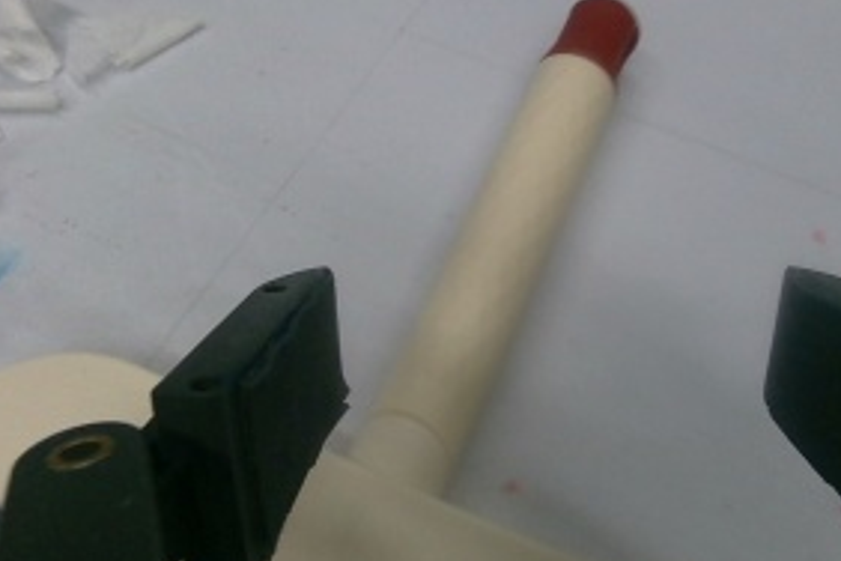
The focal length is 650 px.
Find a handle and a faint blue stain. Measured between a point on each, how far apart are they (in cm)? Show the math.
Handle: pixel (413, 434), depth ~ 13.7 cm
Faint blue stain: pixel (1, 264), depth ~ 15.2 cm
Offset across the image ~ 10.6 cm
Depth offset = 15.2 - 13.7 = 1.5 cm
Total distance = sqrt(offset across the image**2 + depth offset**2) = sqrt(10.6**2 + 1.5**2) = 10.7 cm
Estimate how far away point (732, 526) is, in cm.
13.9
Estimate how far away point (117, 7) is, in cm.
19.3
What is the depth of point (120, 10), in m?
0.192
